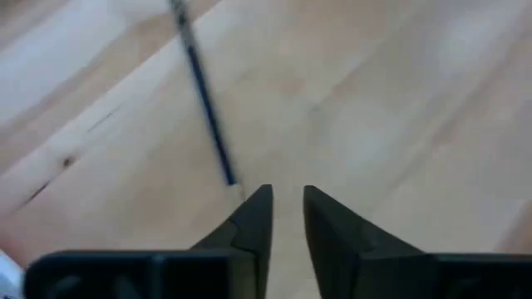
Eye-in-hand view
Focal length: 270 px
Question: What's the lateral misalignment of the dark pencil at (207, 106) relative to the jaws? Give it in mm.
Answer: left by 45

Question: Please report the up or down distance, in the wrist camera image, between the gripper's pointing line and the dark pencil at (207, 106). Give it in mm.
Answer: up by 27

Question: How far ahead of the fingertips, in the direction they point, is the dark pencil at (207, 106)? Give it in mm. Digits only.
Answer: 59

